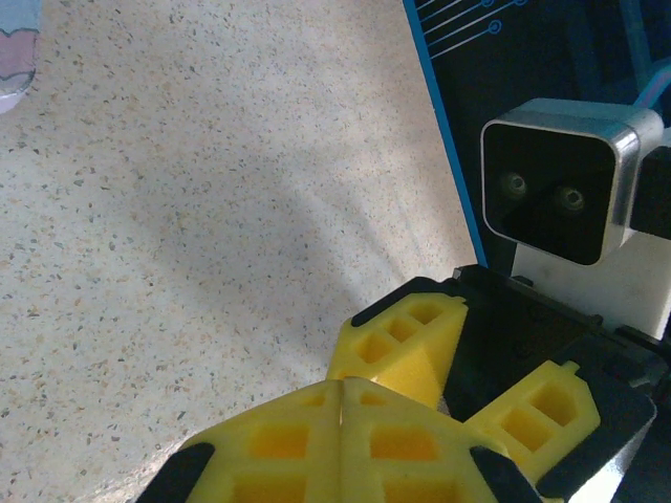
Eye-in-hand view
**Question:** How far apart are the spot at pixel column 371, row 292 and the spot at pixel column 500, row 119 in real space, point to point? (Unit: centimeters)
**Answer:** 26.4 cm

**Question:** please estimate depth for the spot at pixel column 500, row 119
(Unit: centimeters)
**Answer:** 12.4 cm

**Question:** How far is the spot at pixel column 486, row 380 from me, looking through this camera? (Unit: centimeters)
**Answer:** 15.6 cm

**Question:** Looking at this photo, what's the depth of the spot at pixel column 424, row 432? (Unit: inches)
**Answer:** 2.7 in

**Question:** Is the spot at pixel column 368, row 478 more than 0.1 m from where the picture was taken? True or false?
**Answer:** False

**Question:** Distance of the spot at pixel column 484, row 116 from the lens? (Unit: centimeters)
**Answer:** 59.9 cm

